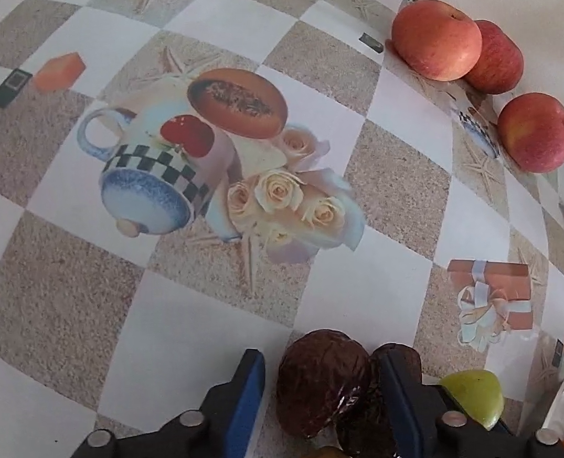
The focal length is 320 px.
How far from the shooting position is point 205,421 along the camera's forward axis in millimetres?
72

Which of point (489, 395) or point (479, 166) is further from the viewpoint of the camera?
point (479, 166)

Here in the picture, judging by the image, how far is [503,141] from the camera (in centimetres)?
23.7

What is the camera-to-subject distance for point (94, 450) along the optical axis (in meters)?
0.057

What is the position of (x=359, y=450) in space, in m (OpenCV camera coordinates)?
(0.029, 0.088, 0.104)

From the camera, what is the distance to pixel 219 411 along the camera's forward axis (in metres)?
0.078

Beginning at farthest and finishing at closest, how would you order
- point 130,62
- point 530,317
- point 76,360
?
point 530,317
point 130,62
point 76,360

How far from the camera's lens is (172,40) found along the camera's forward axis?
156 mm

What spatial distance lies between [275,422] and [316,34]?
0.749 feet

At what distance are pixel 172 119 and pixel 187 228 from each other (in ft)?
0.181

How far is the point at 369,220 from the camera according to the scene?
0.161 metres

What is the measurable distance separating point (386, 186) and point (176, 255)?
0.114 metres

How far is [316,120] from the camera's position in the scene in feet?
0.549

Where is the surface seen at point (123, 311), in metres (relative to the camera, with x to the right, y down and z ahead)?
(-0.064, 0.030, 0.113)

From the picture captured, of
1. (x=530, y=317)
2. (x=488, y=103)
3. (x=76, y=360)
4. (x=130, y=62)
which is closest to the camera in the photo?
(x=76, y=360)

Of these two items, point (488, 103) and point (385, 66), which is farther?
point (488, 103)

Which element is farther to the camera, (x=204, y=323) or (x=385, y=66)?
(x=385, y=66)

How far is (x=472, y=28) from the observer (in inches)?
7.11

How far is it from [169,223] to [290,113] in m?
0.084

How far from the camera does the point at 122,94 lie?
0.454 ft

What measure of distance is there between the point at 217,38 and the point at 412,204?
151 mm

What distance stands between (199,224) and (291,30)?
5.72 inches

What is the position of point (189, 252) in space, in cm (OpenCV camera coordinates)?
(-3.9, 0.9, 13.0)
